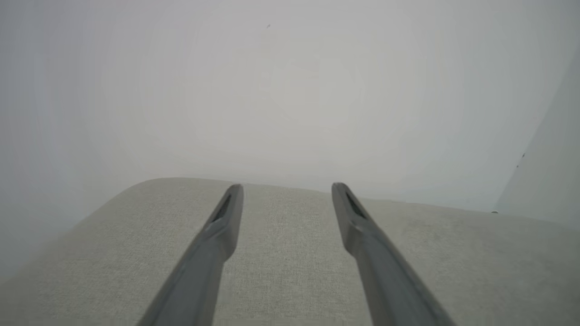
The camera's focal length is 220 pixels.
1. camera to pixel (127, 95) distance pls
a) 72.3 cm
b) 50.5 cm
b)
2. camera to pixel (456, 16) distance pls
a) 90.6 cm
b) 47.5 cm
b)
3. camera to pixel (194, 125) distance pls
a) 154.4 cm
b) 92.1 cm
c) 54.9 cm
c)
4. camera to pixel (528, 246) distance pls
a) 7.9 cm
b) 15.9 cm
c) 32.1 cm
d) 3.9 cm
c)
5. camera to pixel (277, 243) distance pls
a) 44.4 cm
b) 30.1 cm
b)
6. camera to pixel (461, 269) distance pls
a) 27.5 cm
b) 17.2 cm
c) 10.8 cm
a)
